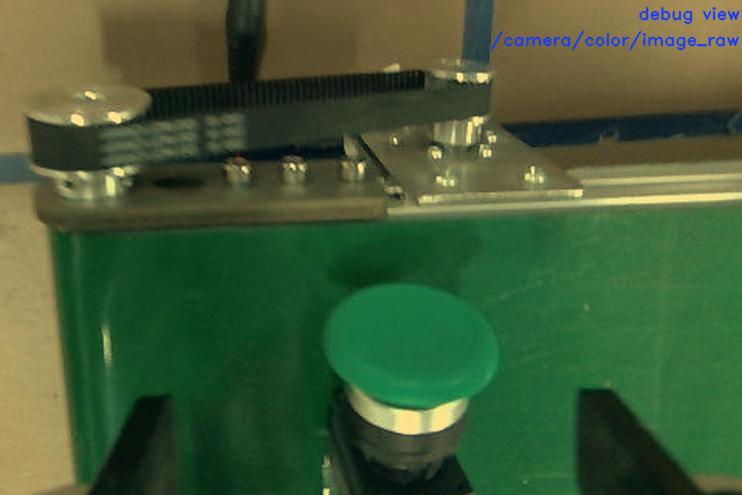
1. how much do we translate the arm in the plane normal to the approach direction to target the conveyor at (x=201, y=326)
Left by 4.0 cm, then up by 1.4 cm
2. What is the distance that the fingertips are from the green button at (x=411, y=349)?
1.7 cm
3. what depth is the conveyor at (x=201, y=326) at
17.5 cm
